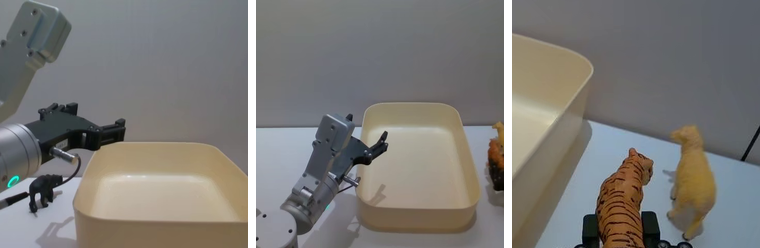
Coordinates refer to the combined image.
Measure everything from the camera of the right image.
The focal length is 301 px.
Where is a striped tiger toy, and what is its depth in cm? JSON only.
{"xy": [621, 225], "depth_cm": 15.2}
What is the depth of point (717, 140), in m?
0.377
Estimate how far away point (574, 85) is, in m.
0.331
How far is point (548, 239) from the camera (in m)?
0.241
